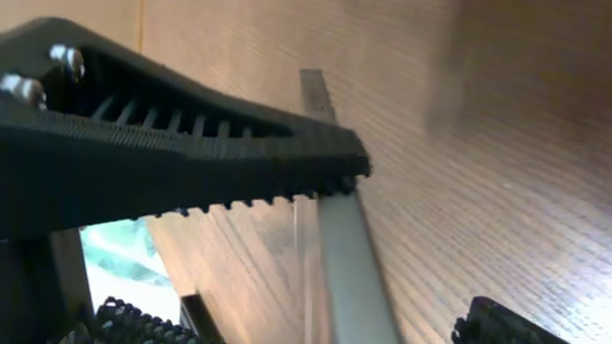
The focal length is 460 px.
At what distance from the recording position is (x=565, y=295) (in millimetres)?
172

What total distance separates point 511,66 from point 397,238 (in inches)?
3.98

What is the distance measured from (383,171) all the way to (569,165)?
0.10 m

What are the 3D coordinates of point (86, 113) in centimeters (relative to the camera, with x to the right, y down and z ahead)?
(-4.6, -1.2, 9.0)

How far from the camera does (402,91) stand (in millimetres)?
236

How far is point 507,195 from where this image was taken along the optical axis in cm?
18.9

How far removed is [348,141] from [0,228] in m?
0.06

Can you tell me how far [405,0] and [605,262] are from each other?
0.14 metres

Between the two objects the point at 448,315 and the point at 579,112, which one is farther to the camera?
the point at 448,315

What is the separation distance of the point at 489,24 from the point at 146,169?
6.68 inches

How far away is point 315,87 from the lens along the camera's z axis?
15.4 cm

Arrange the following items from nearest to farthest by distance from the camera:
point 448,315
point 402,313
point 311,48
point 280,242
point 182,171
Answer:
point 182,171 < point 448,315 < point 402,313 < point 311,48 < point 280,242

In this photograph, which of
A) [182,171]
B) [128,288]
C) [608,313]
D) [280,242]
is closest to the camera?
[182,171]

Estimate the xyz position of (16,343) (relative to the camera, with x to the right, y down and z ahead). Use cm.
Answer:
(-6.6, 3.9, 9.7)

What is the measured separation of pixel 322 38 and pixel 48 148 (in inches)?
9.84

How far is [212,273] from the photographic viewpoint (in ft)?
1.59

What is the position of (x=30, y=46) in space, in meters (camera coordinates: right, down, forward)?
(-0.051, -0.023, 0.080)

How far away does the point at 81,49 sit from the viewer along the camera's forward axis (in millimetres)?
90

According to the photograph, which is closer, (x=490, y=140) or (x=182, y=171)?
(x=182, y=171)

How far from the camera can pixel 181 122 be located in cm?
9.2

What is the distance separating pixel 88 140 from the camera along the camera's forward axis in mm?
62

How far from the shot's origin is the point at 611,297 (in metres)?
0.16
